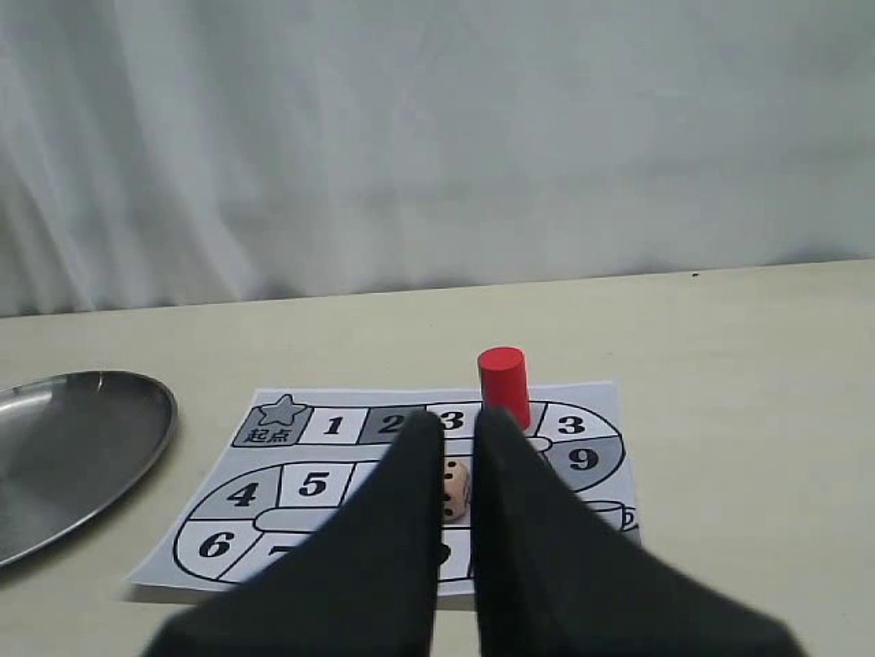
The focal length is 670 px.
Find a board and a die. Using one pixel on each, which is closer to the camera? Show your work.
Board: at (298, 455), depth ≈ 49.5 cm
Die: at (457, 478), depth ≈ 41.3 cm
Compare the depths: 41.3 < 49.5
Closer to the camera: die
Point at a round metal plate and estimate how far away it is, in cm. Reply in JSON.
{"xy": [84, 434], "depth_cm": 55.7}
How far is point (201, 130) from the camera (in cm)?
70.3
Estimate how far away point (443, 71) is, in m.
0.65
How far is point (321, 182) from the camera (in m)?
0.71
